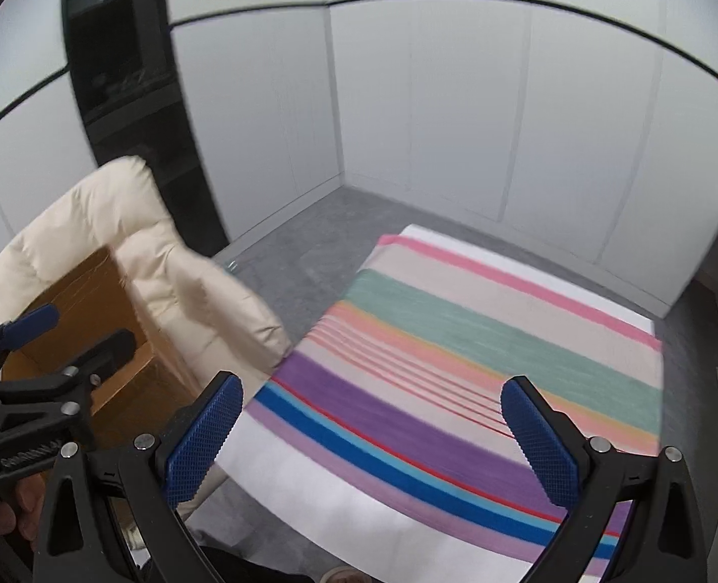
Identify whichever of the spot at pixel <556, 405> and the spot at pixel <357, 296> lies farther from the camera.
From the camera's viewpoint, the farther of the spot at pixel <556, 405> and the spot at pixel <357, 296> is the spot at pixel <357, 296>.
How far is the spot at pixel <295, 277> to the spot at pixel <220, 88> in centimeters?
The straight-line distance between the spot at pixel <295, 277> and the spot at pixel <220, 88> is 80.8 cm.
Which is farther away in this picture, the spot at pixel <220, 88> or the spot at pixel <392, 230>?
Given the spot at pixel <220, 88> and the spot at pixel <392, 230>, the farther one from the lens is the spot at pixel <392, 230>.
